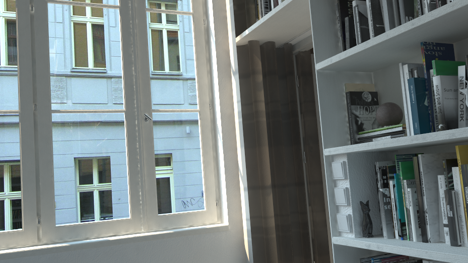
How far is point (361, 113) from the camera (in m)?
1.986
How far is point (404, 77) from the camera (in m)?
1.674
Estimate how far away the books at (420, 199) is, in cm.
160.1
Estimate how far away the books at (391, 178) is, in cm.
175.0
